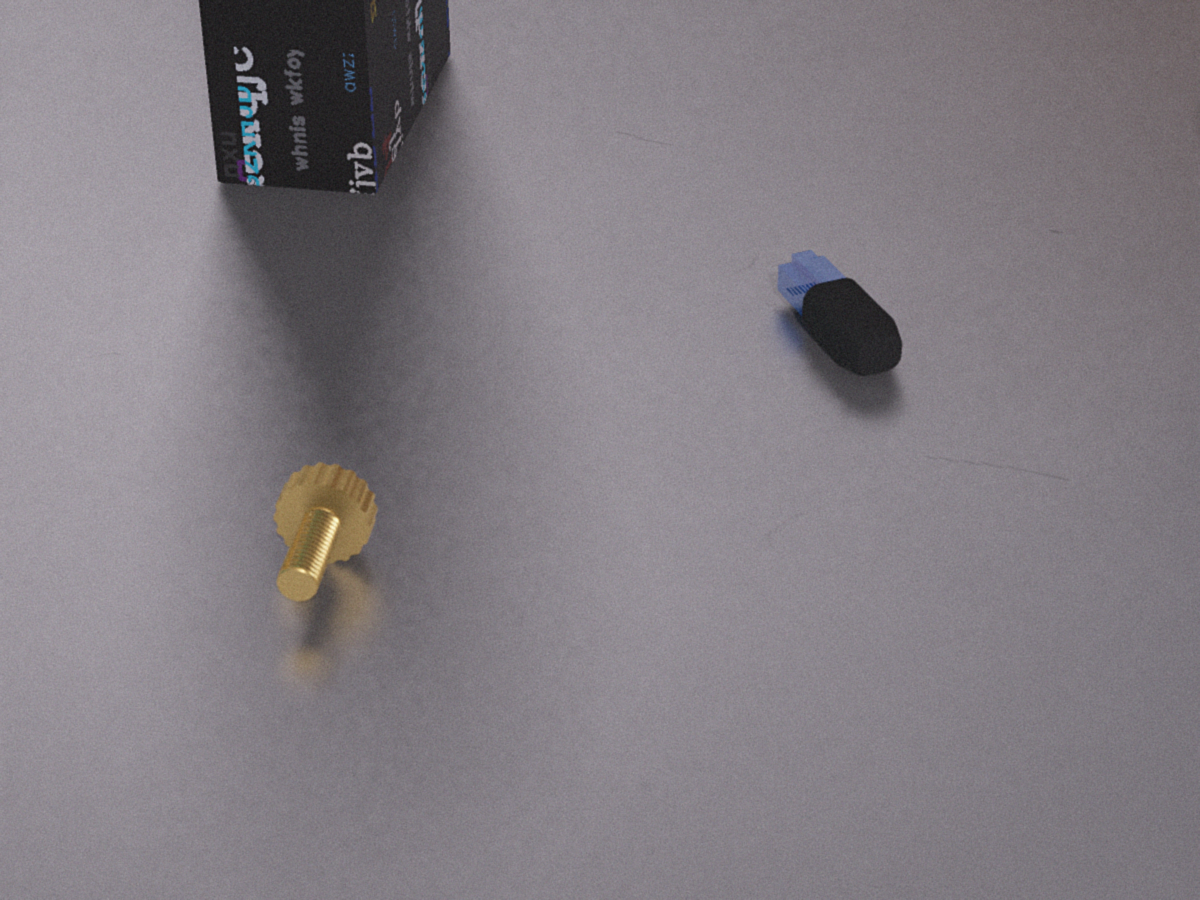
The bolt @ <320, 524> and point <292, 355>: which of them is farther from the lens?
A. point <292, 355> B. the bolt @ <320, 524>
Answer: A. point <292, 355>
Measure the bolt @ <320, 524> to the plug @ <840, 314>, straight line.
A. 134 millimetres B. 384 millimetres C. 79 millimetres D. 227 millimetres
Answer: A. 134 millimetres
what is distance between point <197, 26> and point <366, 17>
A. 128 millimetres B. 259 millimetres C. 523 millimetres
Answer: A. 128 millimetres
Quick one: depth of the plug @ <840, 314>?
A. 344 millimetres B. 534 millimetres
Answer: B. 534 millimetres
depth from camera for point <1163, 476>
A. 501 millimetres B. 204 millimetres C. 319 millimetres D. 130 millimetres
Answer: A. 501 millimetres
